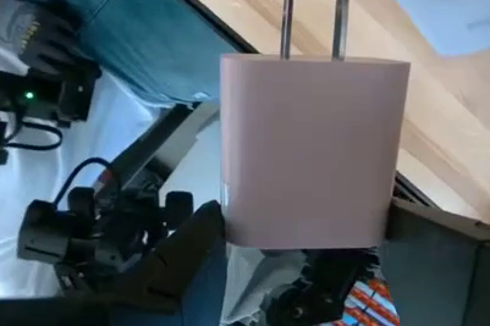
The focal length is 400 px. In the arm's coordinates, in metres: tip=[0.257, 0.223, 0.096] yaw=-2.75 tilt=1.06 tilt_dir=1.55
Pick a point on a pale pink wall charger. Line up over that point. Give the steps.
Pale pink wall charger: pixel (313, 145)
Spot straight below the gripper: (290, 214)
Error right in the picture ~ -0.005 m (as if seen from straight overhead; perspective puts the point's pixel right of the landing spot)
Error up in the picture ~ 0.011 m
Picture right, in the arm's axes = (cos(yaw), sin(yaw)) = (cos(-2.75), sin(-2.75)) = (-0.924, -0.382)
Picture up, in the arm's axes = (-sin(yaw), cos(yaw)) = (0.382, -0.924)
Move = error right * picture right + error up * picture up = -0.005 * (-0.924, -0.382) + 0.011 * (0.382, -0.924) = (0.009, -0.008) m
New position = tip + move = (0.257, 0.223) + (0.009, -0.008) = (0.266, 0.215) m
Length of the move = sqrt(0.009**2 + (-0.008)**2) = 0.012 m
Lined up before the move (within 0.02 m)? 0.012 < 0.02, so yes
